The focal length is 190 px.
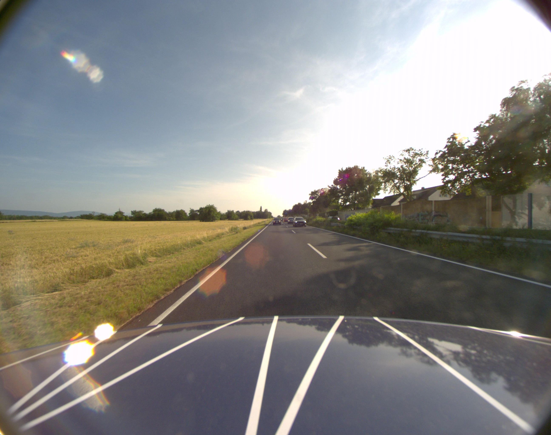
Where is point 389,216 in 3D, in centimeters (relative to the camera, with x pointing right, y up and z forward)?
(733, 17, 1259)

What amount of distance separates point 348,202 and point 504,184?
36.4 meters

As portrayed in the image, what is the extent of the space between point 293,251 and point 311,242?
339 cm

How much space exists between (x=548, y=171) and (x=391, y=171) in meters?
16.9

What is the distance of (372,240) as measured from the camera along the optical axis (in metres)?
12.5

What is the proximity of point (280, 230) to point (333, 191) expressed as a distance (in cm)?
4025

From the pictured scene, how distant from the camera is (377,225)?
12539 millimetres

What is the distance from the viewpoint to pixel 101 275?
7872 millimetres

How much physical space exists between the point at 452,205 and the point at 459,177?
4.83 meters

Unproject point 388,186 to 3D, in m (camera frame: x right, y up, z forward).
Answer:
(21.24, 6.35, 36.90)

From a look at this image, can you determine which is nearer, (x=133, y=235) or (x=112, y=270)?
(x=112, y=270)

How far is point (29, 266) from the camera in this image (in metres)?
8.30

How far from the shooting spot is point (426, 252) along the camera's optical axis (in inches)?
319

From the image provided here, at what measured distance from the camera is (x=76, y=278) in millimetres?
7114

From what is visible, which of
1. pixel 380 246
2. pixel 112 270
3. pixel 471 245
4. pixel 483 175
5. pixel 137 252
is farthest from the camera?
pixel 483 175

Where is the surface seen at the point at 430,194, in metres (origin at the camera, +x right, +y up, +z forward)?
(40.98, 6.60, 51.65)

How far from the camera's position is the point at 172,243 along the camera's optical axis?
1536 cm

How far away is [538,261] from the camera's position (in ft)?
16.9

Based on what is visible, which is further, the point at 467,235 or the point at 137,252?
the point at 137,252

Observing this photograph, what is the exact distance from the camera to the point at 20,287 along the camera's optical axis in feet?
18.5

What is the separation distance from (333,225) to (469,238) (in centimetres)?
1710

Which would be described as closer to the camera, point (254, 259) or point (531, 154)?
point (254, 259)

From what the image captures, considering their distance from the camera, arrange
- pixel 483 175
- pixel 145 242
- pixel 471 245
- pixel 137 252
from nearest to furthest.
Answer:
pixel 471 245 → pixel 137 252 → pixel 145 242 → pixel 483 175
